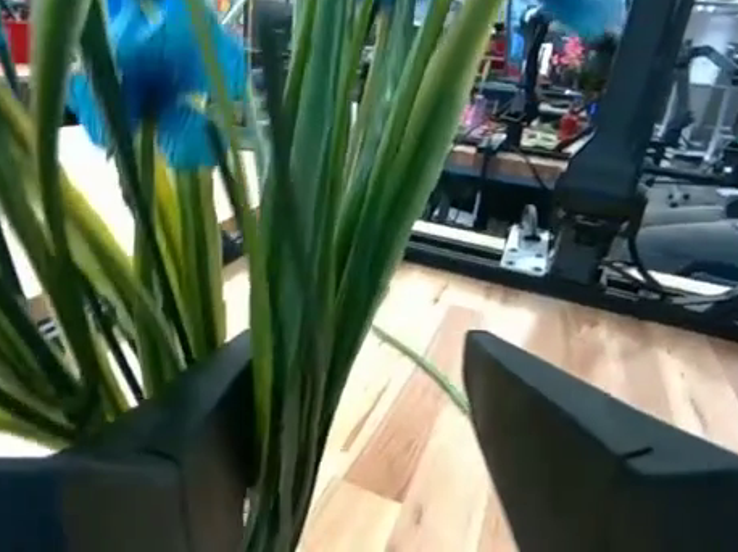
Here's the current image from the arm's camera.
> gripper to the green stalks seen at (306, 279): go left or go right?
Left.
